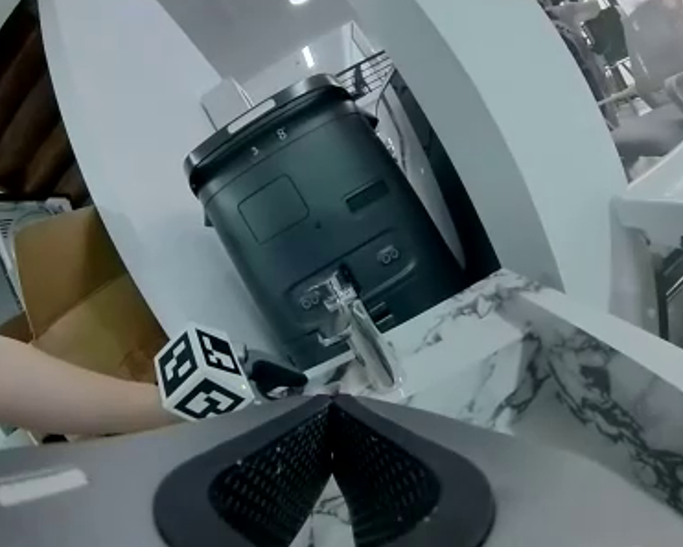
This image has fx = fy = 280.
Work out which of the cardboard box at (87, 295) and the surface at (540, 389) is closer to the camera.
surface at (540, 389)
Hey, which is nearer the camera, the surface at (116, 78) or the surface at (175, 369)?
surface at (175, 369)
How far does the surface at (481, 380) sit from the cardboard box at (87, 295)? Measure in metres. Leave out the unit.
0.922
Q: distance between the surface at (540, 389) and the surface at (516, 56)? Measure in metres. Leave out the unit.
0.471
